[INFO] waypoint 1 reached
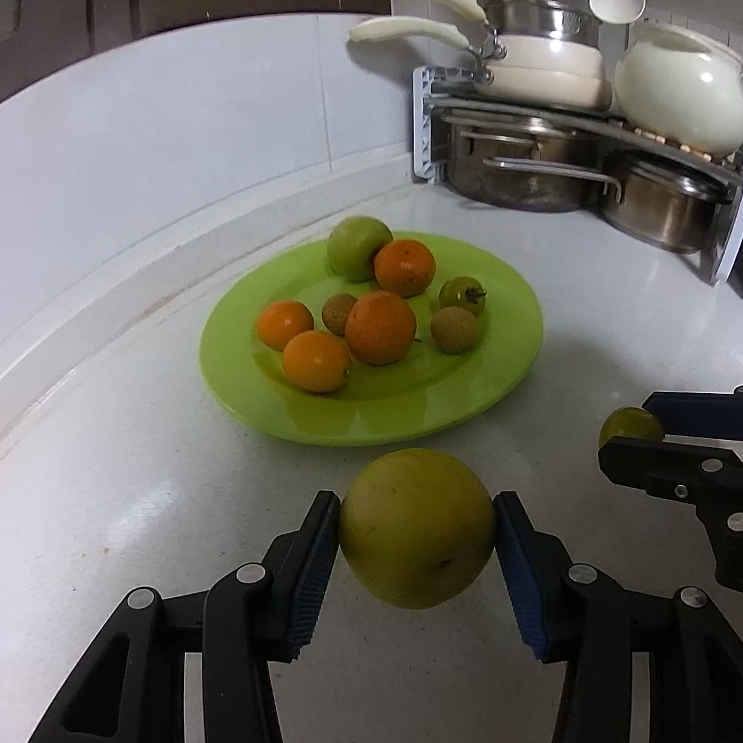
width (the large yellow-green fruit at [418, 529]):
5cm
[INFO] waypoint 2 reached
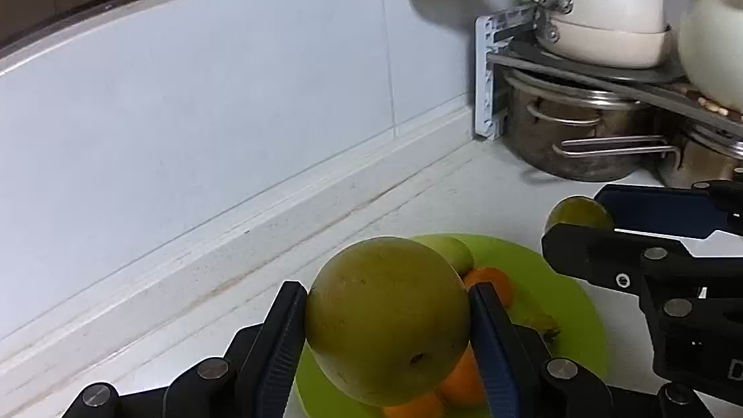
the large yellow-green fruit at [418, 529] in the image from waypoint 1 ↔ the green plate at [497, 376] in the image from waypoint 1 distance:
12cm
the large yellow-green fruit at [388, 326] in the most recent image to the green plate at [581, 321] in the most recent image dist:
23cm
